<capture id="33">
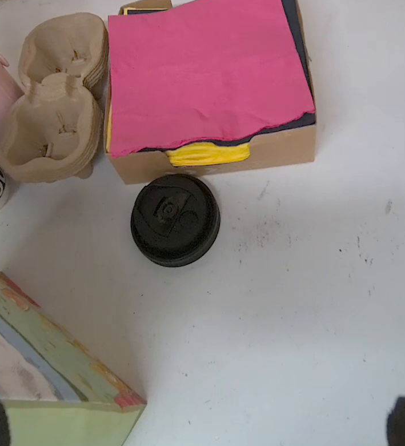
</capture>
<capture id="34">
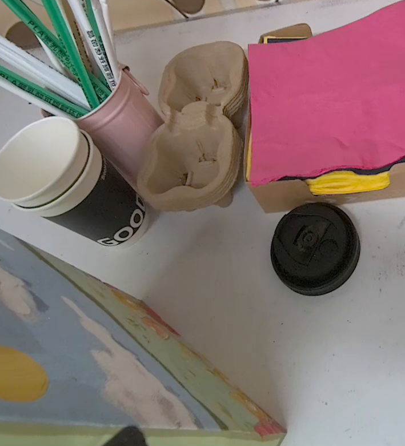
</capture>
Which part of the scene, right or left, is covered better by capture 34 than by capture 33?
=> Left
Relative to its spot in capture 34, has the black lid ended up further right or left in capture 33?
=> Left
